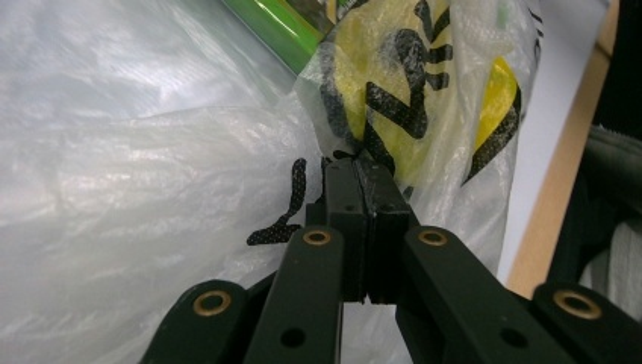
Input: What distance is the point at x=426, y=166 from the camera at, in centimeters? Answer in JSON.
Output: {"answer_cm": 11.8}
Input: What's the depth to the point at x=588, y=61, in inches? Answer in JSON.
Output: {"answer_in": 9.2}
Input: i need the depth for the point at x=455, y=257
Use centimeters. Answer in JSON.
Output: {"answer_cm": 6.7}
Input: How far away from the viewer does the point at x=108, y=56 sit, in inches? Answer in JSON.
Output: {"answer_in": 4.0}
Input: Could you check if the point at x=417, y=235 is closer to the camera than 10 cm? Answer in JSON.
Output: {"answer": true}
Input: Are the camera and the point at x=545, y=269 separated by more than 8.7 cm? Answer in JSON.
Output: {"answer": true}
